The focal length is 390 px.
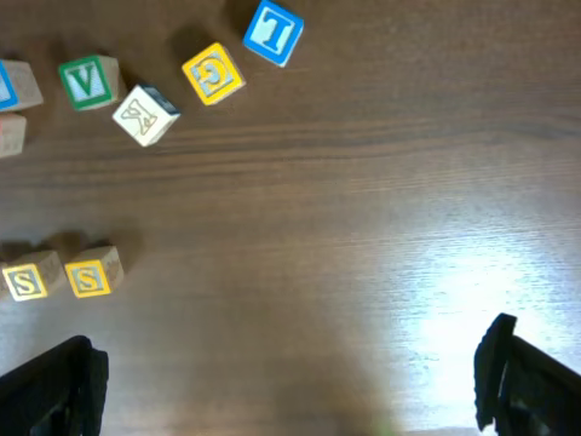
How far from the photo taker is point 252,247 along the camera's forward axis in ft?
1.093

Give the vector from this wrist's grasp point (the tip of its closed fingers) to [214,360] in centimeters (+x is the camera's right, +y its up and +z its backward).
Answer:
(-6.6, -9.9, -27.1)

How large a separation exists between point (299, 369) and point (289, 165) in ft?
0.635

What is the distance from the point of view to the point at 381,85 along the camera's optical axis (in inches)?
11.66

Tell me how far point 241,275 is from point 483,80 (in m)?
0.244

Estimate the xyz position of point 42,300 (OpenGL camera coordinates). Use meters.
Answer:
(-0.227, -0.076, -0.346)

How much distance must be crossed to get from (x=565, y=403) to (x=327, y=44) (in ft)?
0.885

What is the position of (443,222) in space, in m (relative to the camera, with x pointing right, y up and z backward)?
(0.125, -0.003, -0.329)

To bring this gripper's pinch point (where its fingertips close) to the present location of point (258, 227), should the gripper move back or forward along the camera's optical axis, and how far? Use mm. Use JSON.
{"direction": "forward", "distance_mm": 233}

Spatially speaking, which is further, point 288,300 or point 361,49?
point 288,300

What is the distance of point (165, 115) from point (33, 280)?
0.174 m

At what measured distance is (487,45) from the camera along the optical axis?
0.289 metres

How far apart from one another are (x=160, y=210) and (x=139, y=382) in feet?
0.583

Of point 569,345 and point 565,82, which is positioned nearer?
point 565,82

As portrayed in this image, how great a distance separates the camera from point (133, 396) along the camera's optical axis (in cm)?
37.8

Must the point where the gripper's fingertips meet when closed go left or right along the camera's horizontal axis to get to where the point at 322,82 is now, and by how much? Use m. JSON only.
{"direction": "right", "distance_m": 0.029}

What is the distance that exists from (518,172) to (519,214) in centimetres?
3.6

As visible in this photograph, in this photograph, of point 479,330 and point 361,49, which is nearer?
point 361,49

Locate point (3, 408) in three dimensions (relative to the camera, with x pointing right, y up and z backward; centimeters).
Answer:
(-4.6, -3.0, -6.0)

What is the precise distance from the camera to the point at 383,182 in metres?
0.318

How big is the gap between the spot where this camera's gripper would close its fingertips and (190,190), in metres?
0.243

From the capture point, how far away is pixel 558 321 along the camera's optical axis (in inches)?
14.07

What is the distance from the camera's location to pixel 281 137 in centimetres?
30.6

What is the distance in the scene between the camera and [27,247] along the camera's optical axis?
331 mm

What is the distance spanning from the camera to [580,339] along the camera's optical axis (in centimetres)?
36.3
